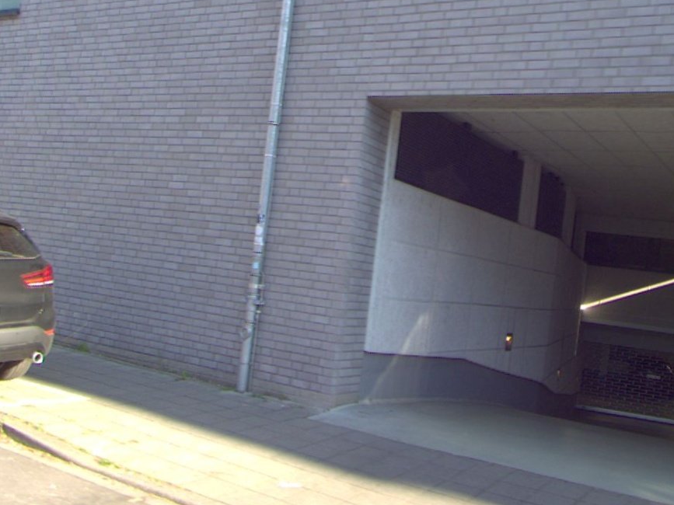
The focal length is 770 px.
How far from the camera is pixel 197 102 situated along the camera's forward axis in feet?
28.9

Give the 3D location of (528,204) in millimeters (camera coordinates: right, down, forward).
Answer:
(2941, -708, 11632)

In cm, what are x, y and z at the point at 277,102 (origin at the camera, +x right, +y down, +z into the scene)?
(-60, -148, 800)

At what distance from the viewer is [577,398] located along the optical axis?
22.9 metres

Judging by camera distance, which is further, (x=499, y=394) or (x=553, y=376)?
(x=553, y=376)

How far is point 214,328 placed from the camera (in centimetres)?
833

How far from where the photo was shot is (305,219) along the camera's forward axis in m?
7.82

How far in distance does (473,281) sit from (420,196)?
6.34 feet

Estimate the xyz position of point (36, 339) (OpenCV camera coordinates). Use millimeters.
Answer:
(-2518, 708, 6624)

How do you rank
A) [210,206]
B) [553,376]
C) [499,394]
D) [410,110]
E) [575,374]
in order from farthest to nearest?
[575,374] > [553,376] > [499,394] > [210,206] > [410,110]

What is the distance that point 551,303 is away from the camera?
13038 millimetres

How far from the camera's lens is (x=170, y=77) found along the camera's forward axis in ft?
29.7

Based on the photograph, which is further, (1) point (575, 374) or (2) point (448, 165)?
(1) point (575, 374)

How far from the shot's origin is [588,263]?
814 inches

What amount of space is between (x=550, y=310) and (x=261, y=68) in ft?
23.3

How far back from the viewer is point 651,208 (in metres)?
15.6

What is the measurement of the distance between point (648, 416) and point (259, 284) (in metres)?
17.9

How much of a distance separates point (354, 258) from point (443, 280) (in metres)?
2.09

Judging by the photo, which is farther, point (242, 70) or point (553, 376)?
point (553, 376)

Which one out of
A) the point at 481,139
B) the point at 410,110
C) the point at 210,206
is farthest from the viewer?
the point at 481,139

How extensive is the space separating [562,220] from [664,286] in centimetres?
710

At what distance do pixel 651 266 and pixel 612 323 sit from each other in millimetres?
1811

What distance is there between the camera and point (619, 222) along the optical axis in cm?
1816
